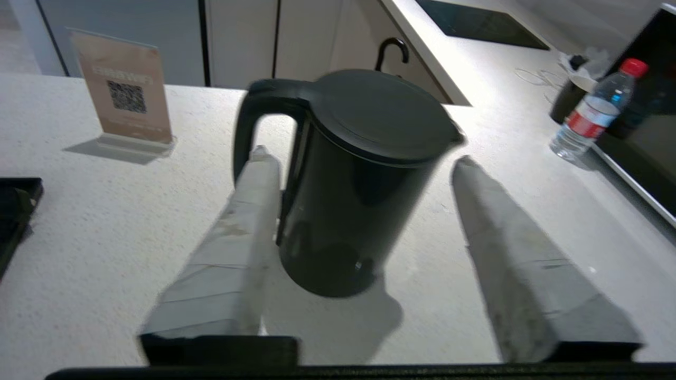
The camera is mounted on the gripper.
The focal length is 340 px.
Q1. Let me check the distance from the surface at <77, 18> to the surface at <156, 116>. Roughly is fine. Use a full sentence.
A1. The distance separating the surface at <77, 18> and the surface at <156, 116> is roughly 147 cm.

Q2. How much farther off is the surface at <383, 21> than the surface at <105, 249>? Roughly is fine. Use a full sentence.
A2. The surface at <383, 21> is farther from the camera than the surface at <105, 249> by 94 cm.

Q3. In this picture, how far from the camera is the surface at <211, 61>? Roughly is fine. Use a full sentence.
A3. The surface at <211, 61> appears at a camera distance of 177 cm.

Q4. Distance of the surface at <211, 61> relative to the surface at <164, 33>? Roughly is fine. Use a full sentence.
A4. The distance from the surface at <164, 33> to the surface at <211, 61> is 26 cm.

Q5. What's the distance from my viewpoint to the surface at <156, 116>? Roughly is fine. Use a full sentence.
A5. From where the picture was taken, the surface at <156, 116> is about 47 cm away.

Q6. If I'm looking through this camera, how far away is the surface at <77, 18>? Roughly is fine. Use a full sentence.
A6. The camera depth at the surface at <77, 18> is 144 cm.

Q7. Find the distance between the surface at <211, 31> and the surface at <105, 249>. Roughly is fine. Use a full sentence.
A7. In the real scene, the surface at <211, 31> and the surface at <105, 249> are separated by 158 cm, point to point.

